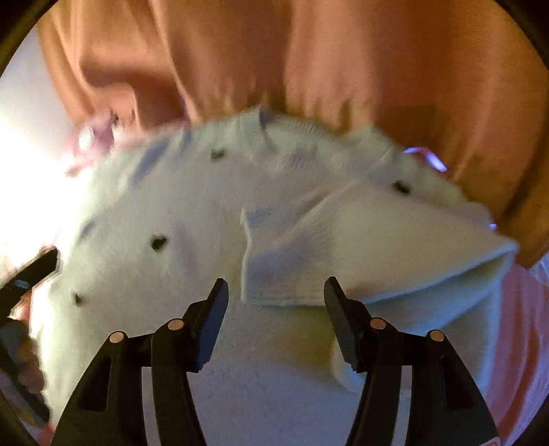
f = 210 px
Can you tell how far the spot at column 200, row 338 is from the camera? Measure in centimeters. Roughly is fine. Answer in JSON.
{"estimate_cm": 7}
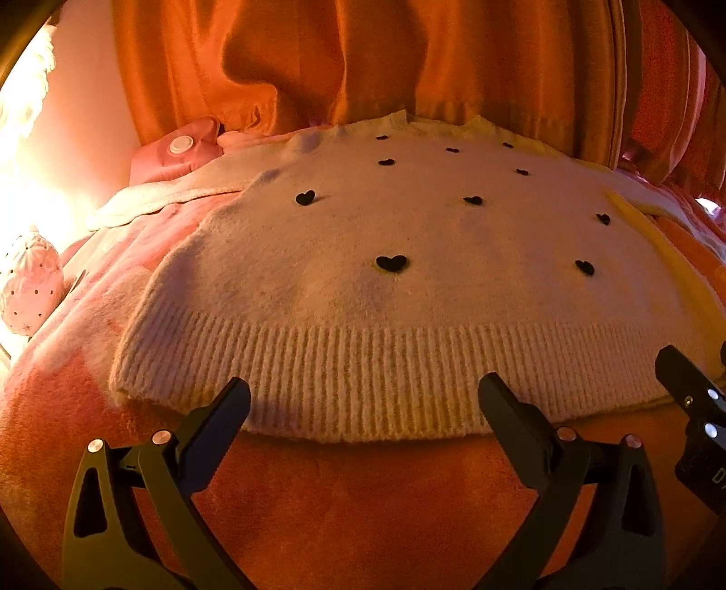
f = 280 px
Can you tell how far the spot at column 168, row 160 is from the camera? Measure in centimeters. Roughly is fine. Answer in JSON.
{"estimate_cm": 41}
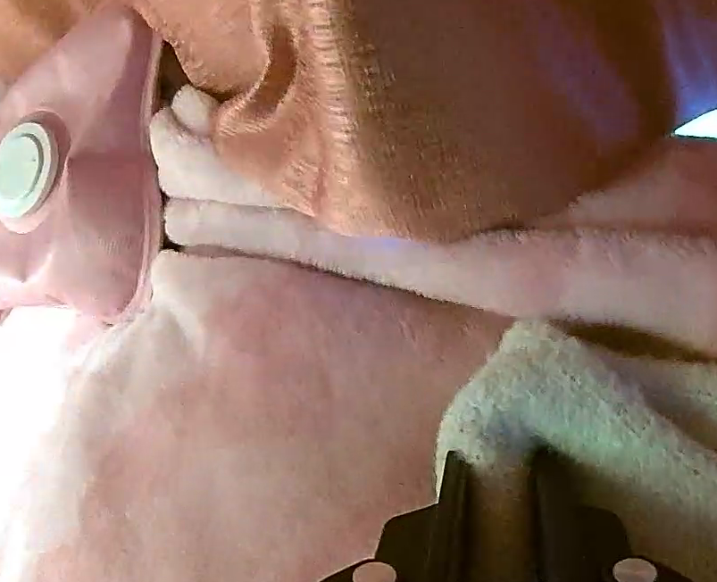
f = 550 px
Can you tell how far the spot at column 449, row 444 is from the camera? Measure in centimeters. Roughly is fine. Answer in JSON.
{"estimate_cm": 10}
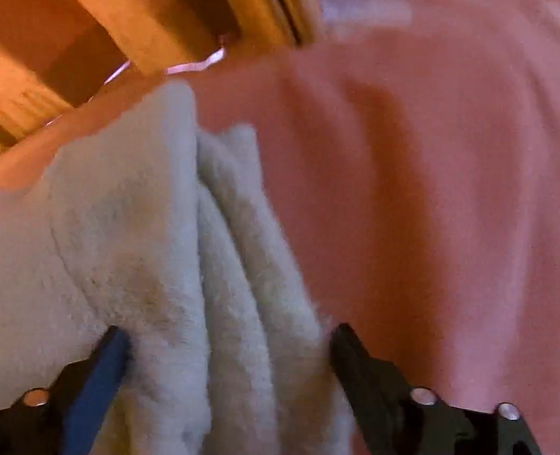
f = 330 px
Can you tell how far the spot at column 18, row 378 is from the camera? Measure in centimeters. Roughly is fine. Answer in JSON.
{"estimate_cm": 10}
